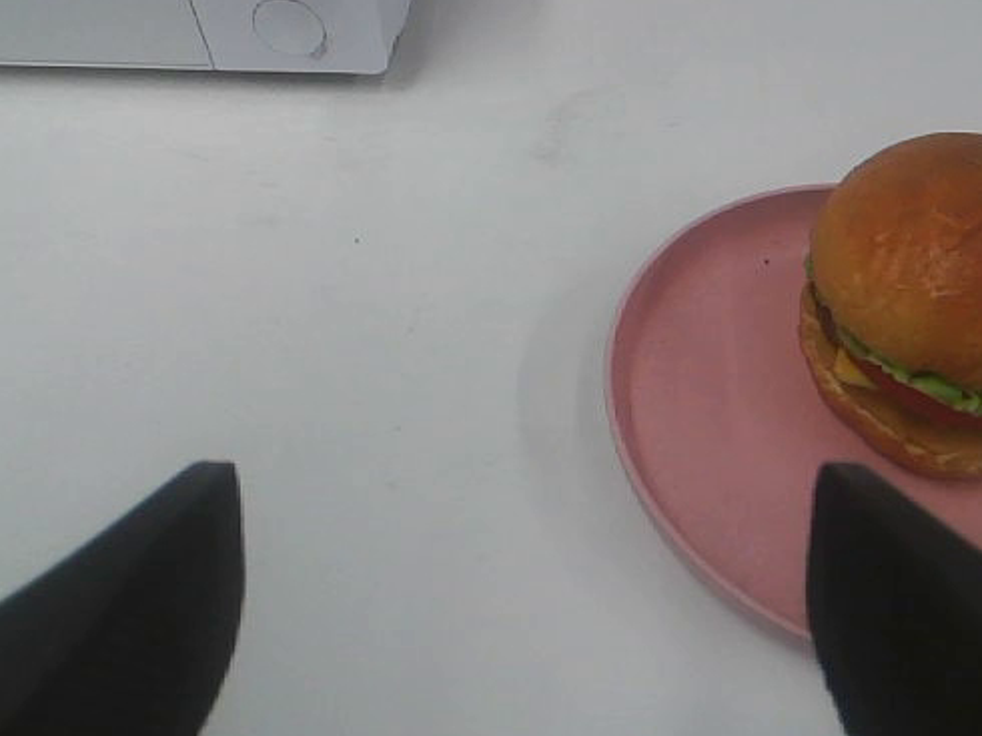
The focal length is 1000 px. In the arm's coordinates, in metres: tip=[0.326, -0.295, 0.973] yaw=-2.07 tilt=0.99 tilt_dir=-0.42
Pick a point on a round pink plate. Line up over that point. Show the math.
Round pink plate: at (710, 432)
Spot straight below the gripper: below the image
Error right in the image ~ 0.051 m
Error up in the image ~ 0.132 m
Image right, in the arm's axes = (cos(yaw), sin(yaw)) = (cos(-2.07), sin(-2.07)) = (-0.479, -0.878)
Image up, in the arm's axes = (-sin(yaw), cos(yaw)) = (0.878, -0.479)
Move = error right * image right + error up * image up = 0.051 * (-0.479, -0.878) + 0.132 * (0.878, -0.479) = (0.091, -0.108) m
New position = tip + move = (0.326, -0.295) + (0.091, -0.108) = (0.417, -0.403) m
Length of the move = sqrt(0.091**2 + (-0.108)**2) = 0.141 m
Lined up to begin with (within 0.02 m)? 0.141 >= 0.02, so no
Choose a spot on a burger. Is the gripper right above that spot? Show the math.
Burger: at (964, 299)
Spot straight below the gripper: below the image
Error right in the image ~ 0.126 m
Error up in the image ~ 0.134 m
Image right, in the arm's axes = (cos(yaw), sin(yaw)) = (cos(-2.07), sin(-2.07)) = (-0.479, -0.878)
Image up, in the arm's axes = (-sin(yaw), cos(yaw)) = (0.878, -0.479)
Move = error right * image right + error up * image up = 0.126 * (-0.479, -0.878) + 0.134 * (0.878, -0.479) = (0.057, -0.175) m
New position = tip + move = (0.326, -0.295) + (0.057, -0.175) = (0.383, -0.470) m
Length of the move = sqrt(0.057**2 + (-0.175)**2) = 0.184 m
Lined up (within 0.02 m)? 0.184 >= 0.02, so no
